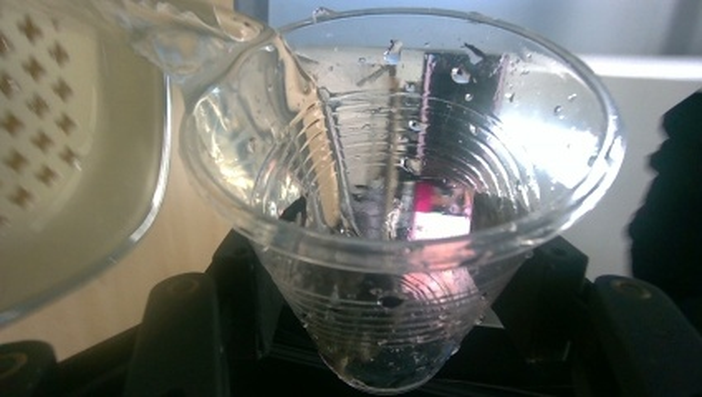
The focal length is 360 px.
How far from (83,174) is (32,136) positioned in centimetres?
2.1

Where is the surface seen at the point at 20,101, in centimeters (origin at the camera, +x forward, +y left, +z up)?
(12.3, 11.3, 3.3)

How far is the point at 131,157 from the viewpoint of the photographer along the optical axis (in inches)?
5.94

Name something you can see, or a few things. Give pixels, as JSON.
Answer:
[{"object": "clear plastic cup", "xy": [398, 191]}]

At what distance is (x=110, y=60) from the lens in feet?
0.48

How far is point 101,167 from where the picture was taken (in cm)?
14.7

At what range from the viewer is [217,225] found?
1.562 feet

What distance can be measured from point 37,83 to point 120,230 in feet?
0.19

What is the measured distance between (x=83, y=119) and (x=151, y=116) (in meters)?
0.02

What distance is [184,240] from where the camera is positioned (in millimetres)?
412

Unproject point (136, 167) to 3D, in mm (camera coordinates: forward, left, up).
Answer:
(151, 90, 13)

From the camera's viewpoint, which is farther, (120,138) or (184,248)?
(184,248)

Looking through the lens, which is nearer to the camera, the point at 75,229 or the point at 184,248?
the point at 75,229

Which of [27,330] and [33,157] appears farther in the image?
[27,330]

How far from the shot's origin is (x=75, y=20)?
135 millimetres

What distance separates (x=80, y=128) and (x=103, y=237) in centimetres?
4.5

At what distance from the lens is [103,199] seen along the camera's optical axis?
0.14 m

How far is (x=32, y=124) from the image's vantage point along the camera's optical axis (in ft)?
0.42
